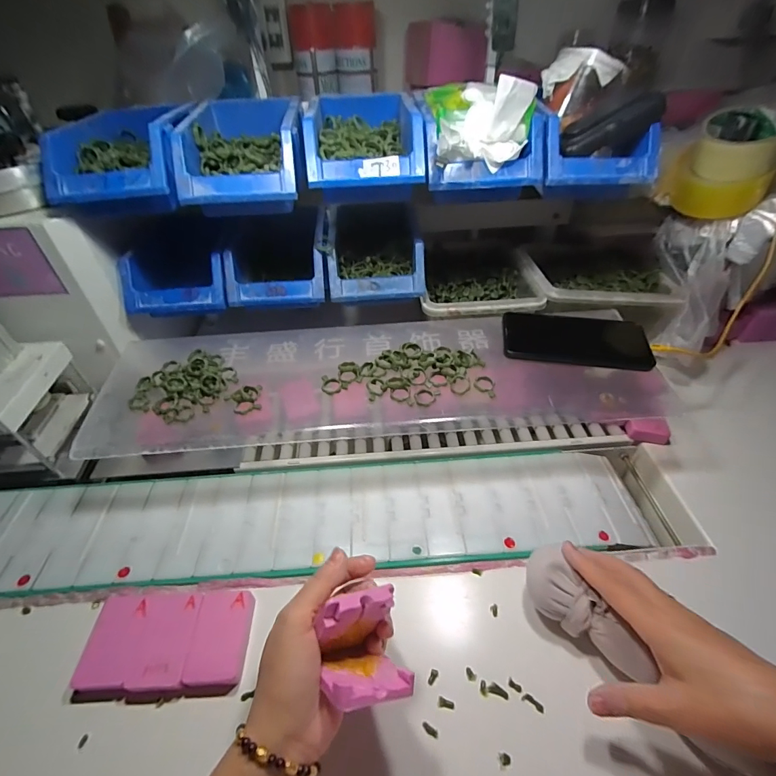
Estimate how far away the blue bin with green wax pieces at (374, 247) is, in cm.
55.5
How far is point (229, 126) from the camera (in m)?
0.436
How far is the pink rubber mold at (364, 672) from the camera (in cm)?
27.5
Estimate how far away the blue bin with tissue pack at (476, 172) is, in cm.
46.3
